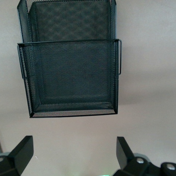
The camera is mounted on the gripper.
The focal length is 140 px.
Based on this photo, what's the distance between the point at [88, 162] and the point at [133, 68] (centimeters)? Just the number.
44.4

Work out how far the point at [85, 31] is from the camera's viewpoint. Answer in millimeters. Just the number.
476

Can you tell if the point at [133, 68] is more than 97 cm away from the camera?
No.

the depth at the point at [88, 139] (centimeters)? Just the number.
59.1

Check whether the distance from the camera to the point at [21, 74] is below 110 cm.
Yes.

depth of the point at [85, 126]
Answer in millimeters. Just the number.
574

